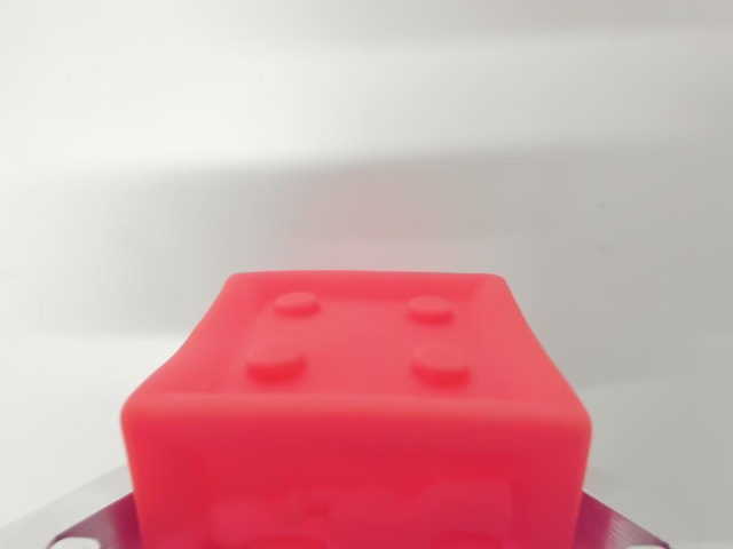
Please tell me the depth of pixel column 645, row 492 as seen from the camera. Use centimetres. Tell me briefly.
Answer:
17.1 cm or so.
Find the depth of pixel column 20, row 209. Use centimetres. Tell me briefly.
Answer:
Estimated at 15.0 cm.
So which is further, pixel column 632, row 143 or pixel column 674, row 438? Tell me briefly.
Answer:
Pixel column 674, row 438 is more distant.
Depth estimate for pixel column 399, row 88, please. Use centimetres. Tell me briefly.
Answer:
It's roughly 14.1 cm from the lens.
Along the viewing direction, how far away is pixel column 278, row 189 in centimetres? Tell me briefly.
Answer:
Roughly 14.8 cm from the viewpoint.
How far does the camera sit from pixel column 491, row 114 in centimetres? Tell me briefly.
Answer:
14.3 cm or so.
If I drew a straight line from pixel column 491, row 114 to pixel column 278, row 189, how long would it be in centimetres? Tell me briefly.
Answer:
Looks like 5.6 cm.
